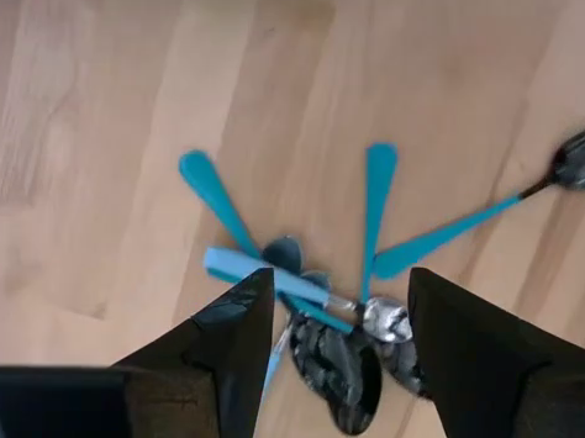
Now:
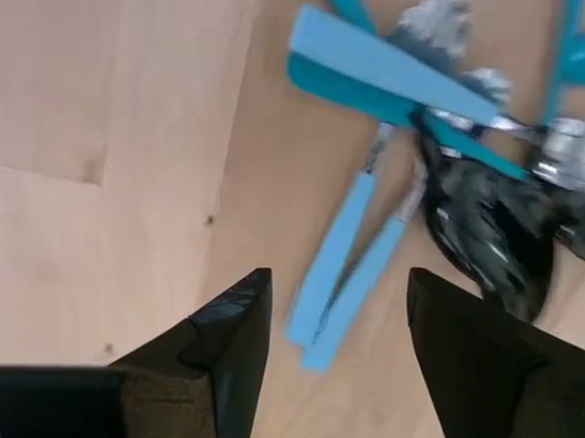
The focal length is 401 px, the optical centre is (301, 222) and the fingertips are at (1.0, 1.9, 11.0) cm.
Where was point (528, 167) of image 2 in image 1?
[356, 325]
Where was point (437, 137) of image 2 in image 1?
[296, 306]
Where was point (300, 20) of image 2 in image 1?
[206, 254]
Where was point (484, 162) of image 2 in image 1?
[326, 321]
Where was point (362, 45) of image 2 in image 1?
[246, 263]
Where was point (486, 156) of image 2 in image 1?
[327, 317]
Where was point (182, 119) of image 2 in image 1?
[152, 288]
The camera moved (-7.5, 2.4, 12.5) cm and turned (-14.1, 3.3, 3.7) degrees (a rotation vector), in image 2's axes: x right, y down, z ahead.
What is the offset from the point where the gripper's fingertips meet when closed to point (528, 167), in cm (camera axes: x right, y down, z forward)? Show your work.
In image 1: (356, 325)
Lens distortion: small
Without the rotation = (356, 325) rotated by (14.1, -3.3, -3.7) degrees = (334, 221)
Shift in x = 334 - 528 = -194 px
Pixels from centre = 334 - 301 = 33 px
Depth = (focal length * move right - pixels from centre * move ahead) / shift = (401 * (-7.5) - 33 * 12.5) / (-194) = (-3007.5 - 412.5) / (-194) = -3420 / (-194) = 17.6 cm
Right of the camera = (x - centre x) * depth / focal length = (528 - 301) * 17.6 / 401 = 10.0 cm
Down from the camera = (y - centre y) * depth / focal length = (167 - 222) * 17.6 / 401 = -2.4 cm
Offset = (right, down, depth) - fingertips = (10.0, -2.4, 17.6) - (1.0, 1.9, 11.0) = (9.0, -4.3, 6.6) cm
Between the fingers? no
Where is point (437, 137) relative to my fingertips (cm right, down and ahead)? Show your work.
In image 1: (296, 306)
Lens distortion: small
Without the rotation = (296, 306) rotated by (14.1, -3.3, -3.7) degrees = (275, 207)
Shift in x = 275 - 437 = -162 px
Pixels from centre = 275 - 301 = -26 px
Depth = (focal length * move right - pixels from centre * move ahead) / shift = (401 * (-7.5) - (-26) * 12.5) / (-162) = (-3007.5 - (-325)) / (-162) = -2682.5 / (-162) = 16.6 cm
Right of the camera = (x - centre x) * depth / focal length = (437 - 301) * 16.6 / 401 = 5.6 cm
Down from the camera = (y - centre y) * depth / focal length = (137 - 222) * 16.6 / 401 = -3.5 cm
Offset = (right, down, depth) - fingertips = (5.6, -3.5, 16.6) - (1.0, 1.9, 11.0) = (4.6, -5.4, 5.6) cm
Between the fingers? no
